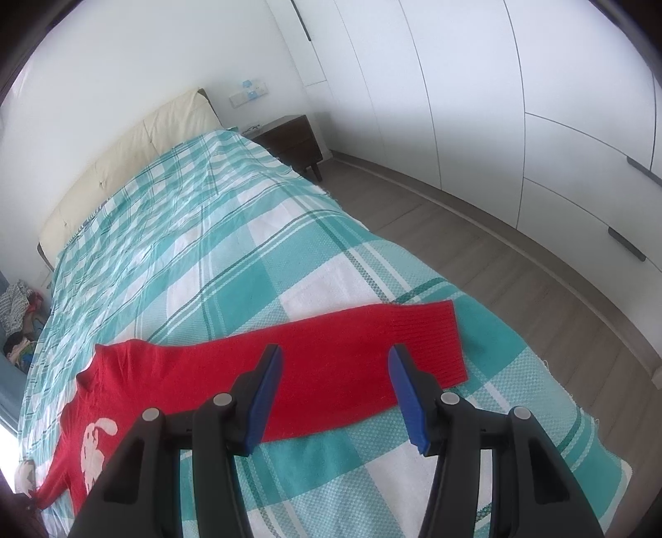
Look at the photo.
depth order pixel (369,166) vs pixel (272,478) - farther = pixel (369,166)
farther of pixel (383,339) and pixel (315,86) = pixel (315,86)
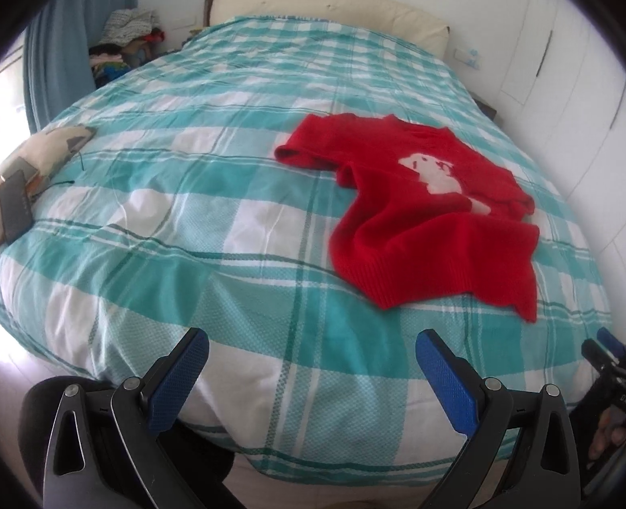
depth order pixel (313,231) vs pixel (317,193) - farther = pixel (317,193)
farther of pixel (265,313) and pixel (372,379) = pixel (265,313)
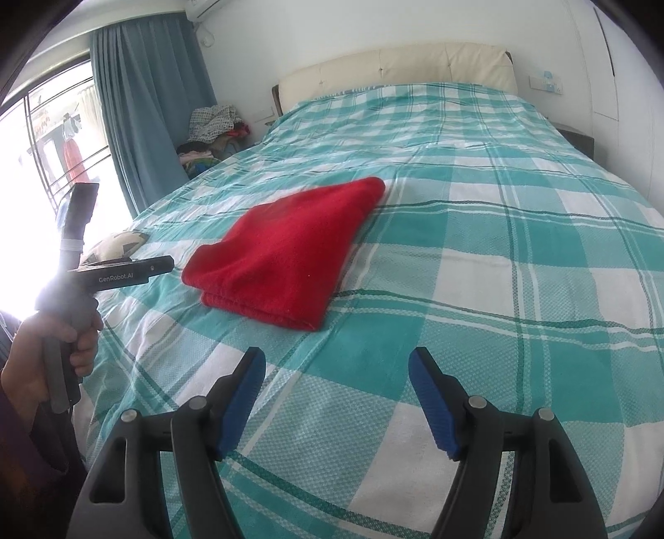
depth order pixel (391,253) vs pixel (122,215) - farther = pixel (122,215)
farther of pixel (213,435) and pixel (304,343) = pixel (304,343)
